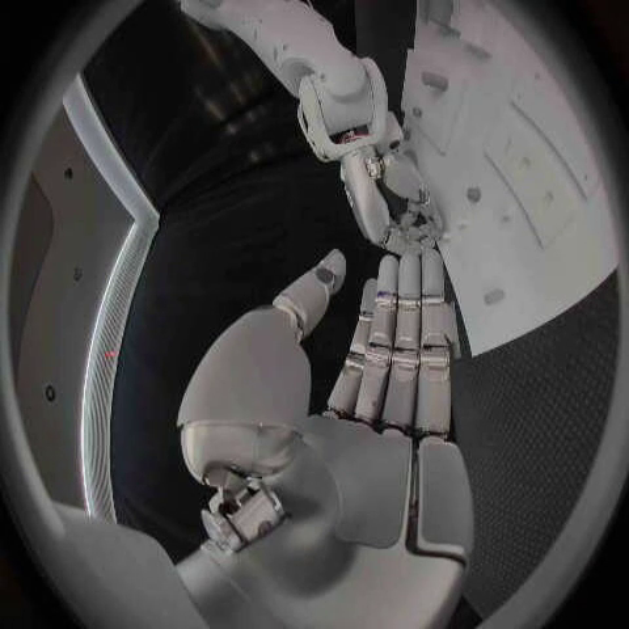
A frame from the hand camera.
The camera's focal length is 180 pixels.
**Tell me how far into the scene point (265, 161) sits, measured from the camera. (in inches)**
52.0

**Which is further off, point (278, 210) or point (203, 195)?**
point (203, 195)

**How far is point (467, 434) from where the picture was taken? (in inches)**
9.3

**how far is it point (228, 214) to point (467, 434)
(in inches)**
61.9

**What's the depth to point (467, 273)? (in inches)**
8.3

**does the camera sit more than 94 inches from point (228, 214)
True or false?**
false

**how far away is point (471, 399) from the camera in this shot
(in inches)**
9.0

